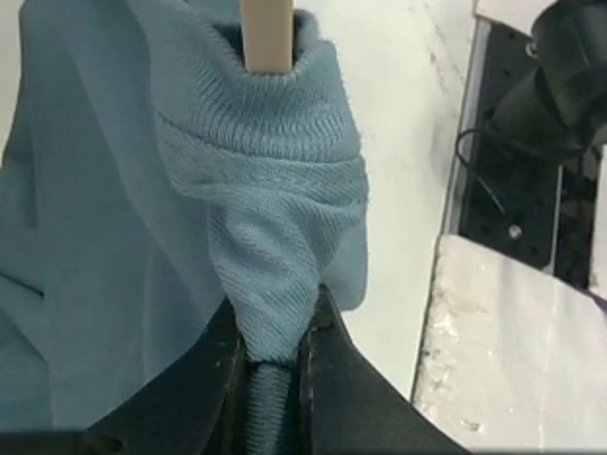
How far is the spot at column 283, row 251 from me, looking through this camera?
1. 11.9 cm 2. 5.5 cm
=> 1. 11.9 cm
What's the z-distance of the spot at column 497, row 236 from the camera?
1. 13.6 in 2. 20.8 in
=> 2. 20.8 in
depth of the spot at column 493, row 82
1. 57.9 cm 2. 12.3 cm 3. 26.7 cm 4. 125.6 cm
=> 1. 57.9 cm
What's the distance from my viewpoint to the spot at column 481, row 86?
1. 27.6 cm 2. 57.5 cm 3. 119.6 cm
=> 2. 57.5 cm
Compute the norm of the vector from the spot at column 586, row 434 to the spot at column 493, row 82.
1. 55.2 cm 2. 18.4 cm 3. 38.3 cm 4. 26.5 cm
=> 4. 26.5 cm
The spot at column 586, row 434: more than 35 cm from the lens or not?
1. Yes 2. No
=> 1. Yes
